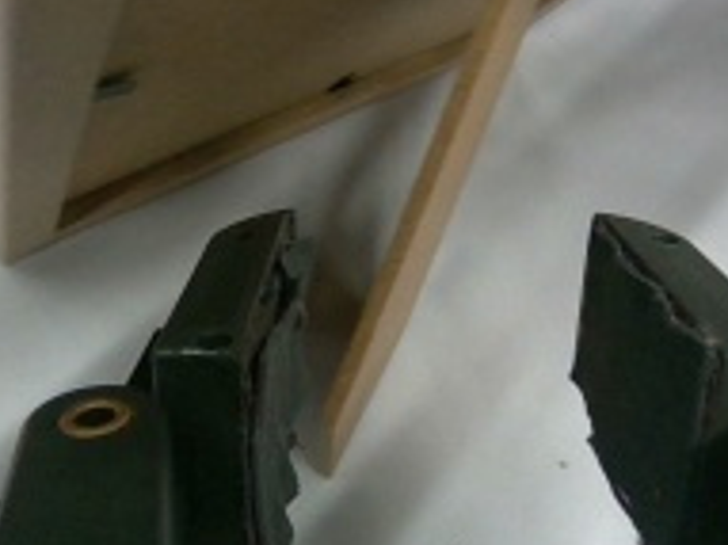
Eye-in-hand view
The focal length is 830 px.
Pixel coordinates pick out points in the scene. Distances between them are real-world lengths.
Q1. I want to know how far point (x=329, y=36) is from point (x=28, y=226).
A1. roughly 5.6 cm

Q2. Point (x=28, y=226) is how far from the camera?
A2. roughly 12.9 cm

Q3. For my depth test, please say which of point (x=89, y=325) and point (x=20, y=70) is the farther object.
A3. point (x=89, y=325)

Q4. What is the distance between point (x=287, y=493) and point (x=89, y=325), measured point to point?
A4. roughly 6.3 cm

